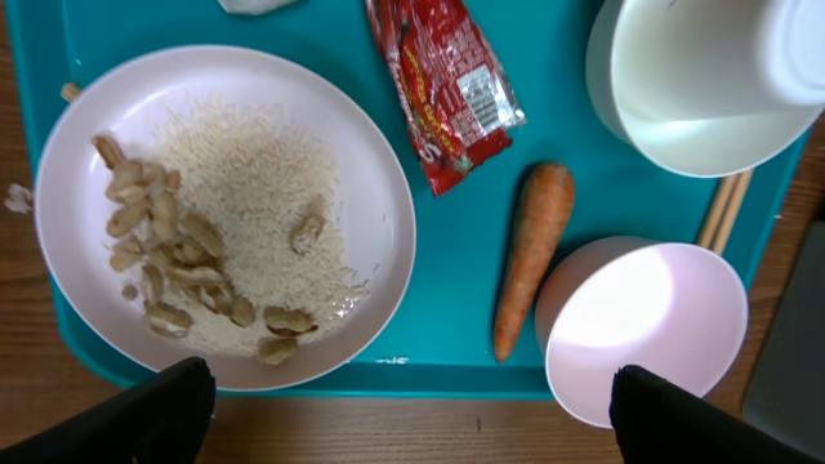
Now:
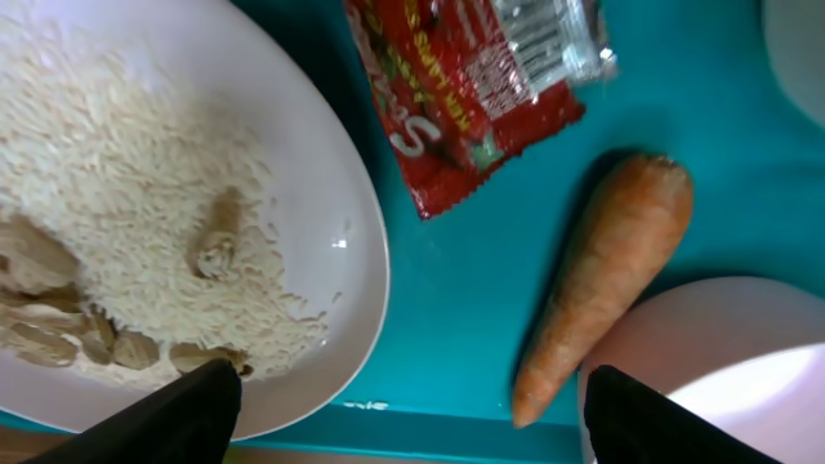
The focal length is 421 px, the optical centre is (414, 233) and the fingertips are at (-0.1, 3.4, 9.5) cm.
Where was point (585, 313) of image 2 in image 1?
[529, 256]
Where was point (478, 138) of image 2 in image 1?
[459, 156]
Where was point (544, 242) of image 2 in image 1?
[501, 222]
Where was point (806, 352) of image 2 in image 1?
[657, 259]
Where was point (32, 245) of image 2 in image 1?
[196, 234]
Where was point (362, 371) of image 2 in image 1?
[390, 323]
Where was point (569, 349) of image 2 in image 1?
[523, 285]
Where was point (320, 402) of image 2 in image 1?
[361, 347]
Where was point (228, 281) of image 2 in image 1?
[310, 257]
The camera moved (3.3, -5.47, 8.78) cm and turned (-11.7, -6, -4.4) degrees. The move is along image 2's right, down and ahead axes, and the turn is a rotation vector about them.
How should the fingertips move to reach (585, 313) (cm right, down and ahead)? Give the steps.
Same point in image 1: (529, 256)
Lens distortion: small
Corrected for the turn = (529, 256) rotated by (11.7, 6, 4.4) degrees = (580, 180)
Parallax in y = 180 - 313 = -133 px
Pixels from centre = 180 - 233 = -53 px
Depth = (focal length × move down - pixels from centre × move ahead) / parallax = (421 × (-5.47) - (-53) × 8.78) / (-133) = (-2302.87 - (-465.34)) / (-133) = -1837.53 / (-133) = 13.8 cm
Right of the camera = (x - centre x) × depth / focal length = (585 - 414) × 13.8 / 421 = 5.6 cm
Down from the camera = (y - centre y) × depth / focal length = (313 - 233) × 13.8 / 421 = 2.6 cm
From the fingertips = (right, down, depth) - fingertips = (5.6, 2.6, 13.8) - (-0.1, 3.4, 9.5) = (5.7, -0.8, 4.3) cm
Between the fingers? no
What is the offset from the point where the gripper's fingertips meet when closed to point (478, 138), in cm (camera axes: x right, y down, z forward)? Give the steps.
Same point in image 1: (459, 156)
Lens distortion: small
Corrected for the turn = (459, 156) rotated by (11.7, 6, 4.4) degrees = (518, 66)
Parallax in y = 66 - 138 = -72 px
Pixels from centre = 66 - 233 = -167 px
Depth = (focal length × move down - pixels from centre × move ahead) / parallax = (421 × (-5.47) - (-167) × 8.78) / (-72) = (-2302.87 - (-1466.26)) / (-72) = -836.61 / (-72) = 11.6 cm
Right of the camera = (x - centre x) × depth / focal length = (478 - 414) × 11.6 / 421 = 1.8 cm
Down from the camera = (y - centre y) × depth / focal length = (138 - 233) × 11.6 / 421 = -2.6 cm
From the fingertips = (right, down, depth) - fingertips = (1.8, -2.6, 11.6) - (-0.1, 3.4, 9.5) = (1.9, -6.0, 2.1) cm
Between the fingers? no
